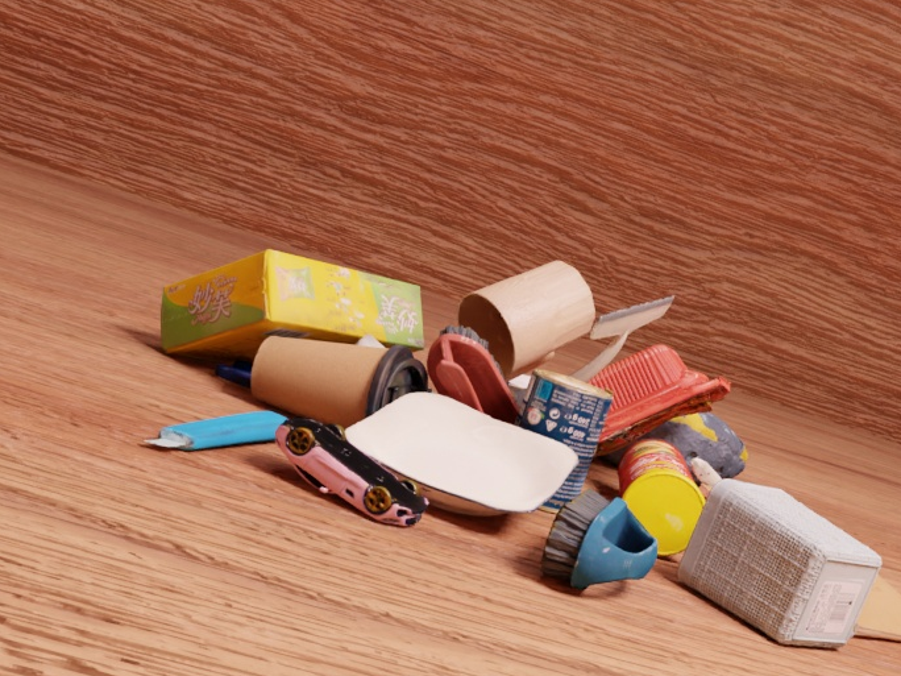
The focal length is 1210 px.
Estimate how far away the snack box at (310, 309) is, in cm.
118.1
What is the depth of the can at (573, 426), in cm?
105.2
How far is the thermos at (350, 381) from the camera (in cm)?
105.4
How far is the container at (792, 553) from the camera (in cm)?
90.6
